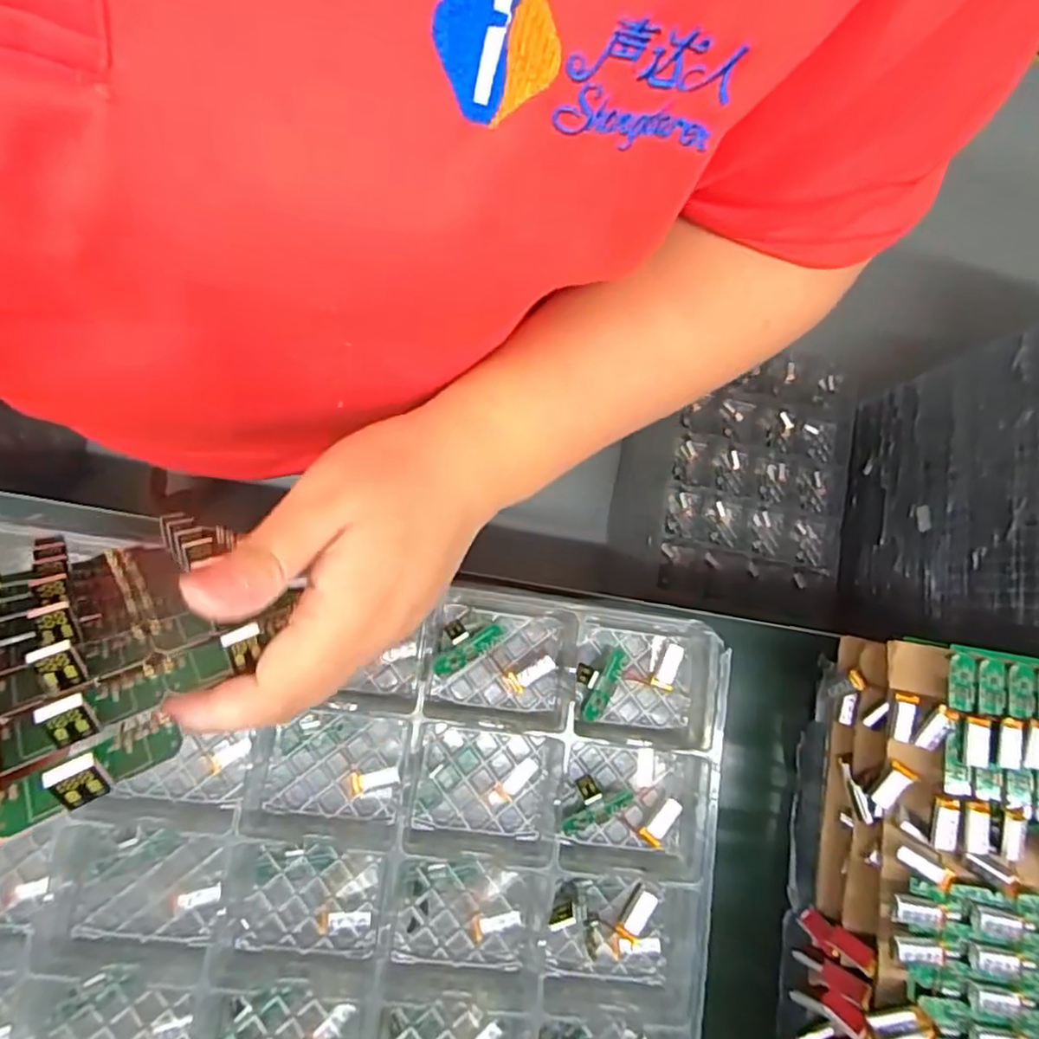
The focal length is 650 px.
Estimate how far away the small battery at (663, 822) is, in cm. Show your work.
Edges: (675, 798), (646, 843)
True size ≈ 3.3 cm
Size in pixels = √((675 - 646)² + (843 - 798)²) = 54 px
Distance from the camera = focal length × true size / size in pixels = 650 × 3.3 / 54 = 39.7 cm
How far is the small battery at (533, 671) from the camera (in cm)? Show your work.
Edges: (506, 687), (551, 656)
True size ≈ 3.5 cm
Size in pixels = √((551 - 506)² + (687 - 656)²) = 55 px
Distance from the camera = focal length × true size / size in pixels = 650 × 3.5 / 55 = 41.4 cm
